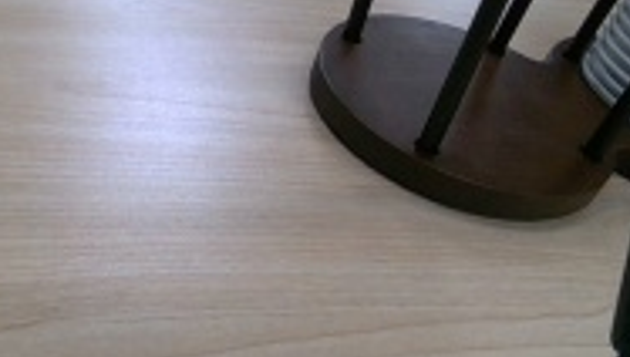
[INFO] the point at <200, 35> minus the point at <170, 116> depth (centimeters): 4.4
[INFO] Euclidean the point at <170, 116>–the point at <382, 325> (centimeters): 9.4
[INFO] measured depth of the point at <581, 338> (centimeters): 21.1
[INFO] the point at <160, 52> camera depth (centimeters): 25.7
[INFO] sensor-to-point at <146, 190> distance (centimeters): 20.0
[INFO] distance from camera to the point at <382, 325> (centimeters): 19.0
